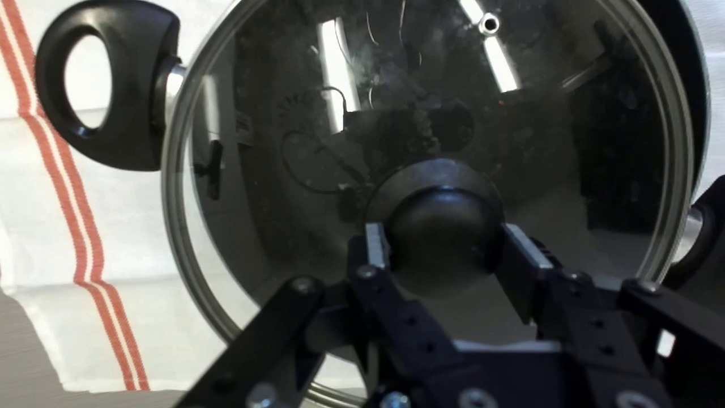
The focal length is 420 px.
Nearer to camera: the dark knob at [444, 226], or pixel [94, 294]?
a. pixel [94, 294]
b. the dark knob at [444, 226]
b.
